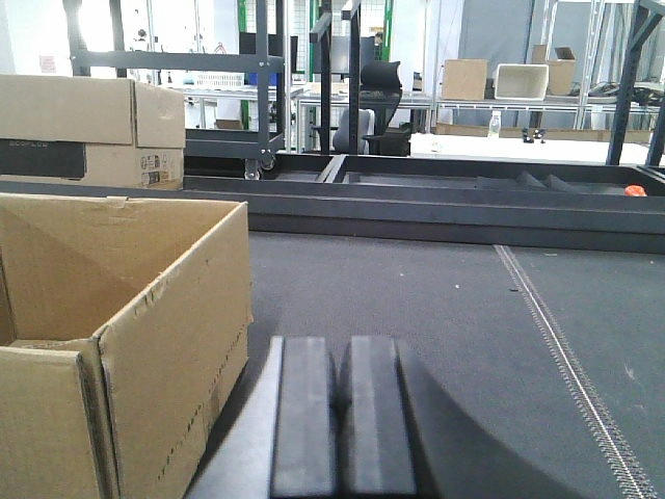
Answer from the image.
how far away is the open-topped carton located at (156, 322) from the camera in this shot
Give it in centimeters.
Answer:
~34.6 cm.
camera to the surface at (541, 398) distance pls
Give it in centimeters.
Answer:
~55.8 cm.
Find out if the surface at (206, 226) is farther than 100 cm from the camera
Answer:
No.
Which is the more faraway one, the surface at (21, 279) or the surface at (316, 365)?
Answer:
The surface at (21, 279).
Looking at this photo, what's the depth of the surface at (629, 174) (centimeters)?
Answer:
~181.8 cm.
Is it the surface at (345, 461) or the surface at (151, 357) that's farther from the camera?
Answer:
The surface at (151, 357).
